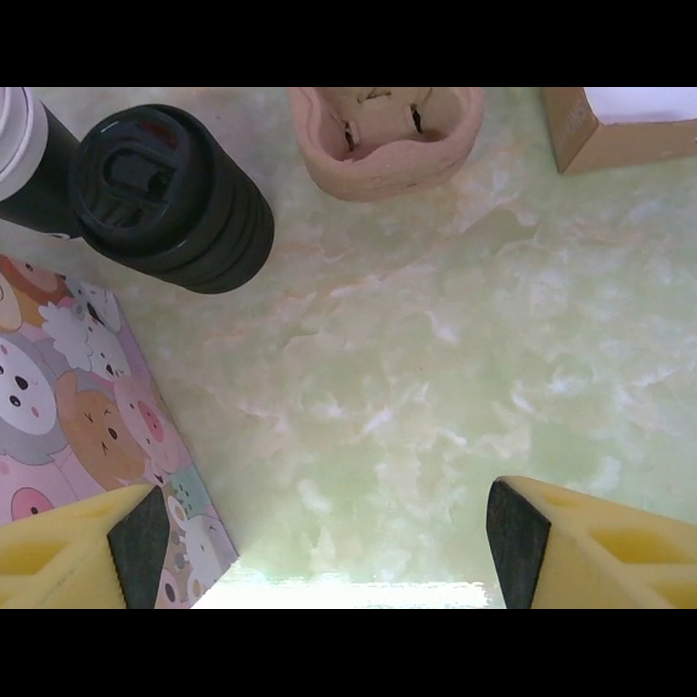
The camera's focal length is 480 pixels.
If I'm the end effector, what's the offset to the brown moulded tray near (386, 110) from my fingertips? 0.04 m right / 0.07 m up / 0.27 m forward
